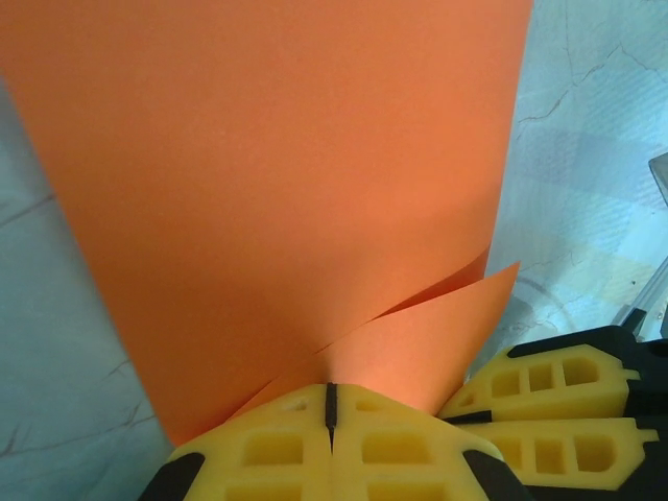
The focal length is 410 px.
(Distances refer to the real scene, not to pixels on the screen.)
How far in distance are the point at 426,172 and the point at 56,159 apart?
0.070 m

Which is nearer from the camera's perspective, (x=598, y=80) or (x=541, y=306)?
(x=598, y=80)

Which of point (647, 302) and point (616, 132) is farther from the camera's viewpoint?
point (647, 302)

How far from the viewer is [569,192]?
0.160 m

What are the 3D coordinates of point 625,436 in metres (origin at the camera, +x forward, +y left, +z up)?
(0.106, -0.078, -0.049)

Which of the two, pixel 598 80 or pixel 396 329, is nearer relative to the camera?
pixel 396 329

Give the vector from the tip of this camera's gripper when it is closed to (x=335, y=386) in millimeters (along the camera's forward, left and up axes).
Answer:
(-7, -1, 7)

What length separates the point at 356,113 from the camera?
0.071 metres

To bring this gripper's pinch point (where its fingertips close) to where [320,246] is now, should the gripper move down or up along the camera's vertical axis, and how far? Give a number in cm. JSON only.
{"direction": "up", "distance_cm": 3.6}

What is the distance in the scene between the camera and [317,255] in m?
0.077

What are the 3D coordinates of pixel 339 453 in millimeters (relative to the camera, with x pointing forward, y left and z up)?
(61, -2, -30)

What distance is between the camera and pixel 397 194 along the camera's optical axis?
0.284 feet

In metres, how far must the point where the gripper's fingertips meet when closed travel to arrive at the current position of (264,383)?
0.022

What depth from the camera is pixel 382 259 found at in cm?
9.1

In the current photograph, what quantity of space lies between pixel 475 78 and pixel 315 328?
6.6cm

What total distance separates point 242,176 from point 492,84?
6.9 centimetres

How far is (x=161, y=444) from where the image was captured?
0.221 feet

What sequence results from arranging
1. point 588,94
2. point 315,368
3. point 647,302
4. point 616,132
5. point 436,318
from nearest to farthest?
point 315,368 → point 436,318 → point 588,94 → point 616,132 → point 647,302

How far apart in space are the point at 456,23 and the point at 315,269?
56mm

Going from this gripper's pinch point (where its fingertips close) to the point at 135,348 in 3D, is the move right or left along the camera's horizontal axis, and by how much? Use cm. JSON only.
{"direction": "left", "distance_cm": 2.8}

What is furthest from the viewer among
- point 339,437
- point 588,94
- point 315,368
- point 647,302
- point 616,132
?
point 647,302

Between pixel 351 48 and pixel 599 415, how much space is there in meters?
0.124

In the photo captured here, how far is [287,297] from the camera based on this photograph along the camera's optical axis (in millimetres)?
75

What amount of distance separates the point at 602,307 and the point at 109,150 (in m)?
0.335

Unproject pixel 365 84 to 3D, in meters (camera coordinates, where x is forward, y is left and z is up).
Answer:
(0.071, -0.007, 0.029)

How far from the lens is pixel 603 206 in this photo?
0.661 feet

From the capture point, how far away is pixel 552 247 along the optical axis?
0.555 ft
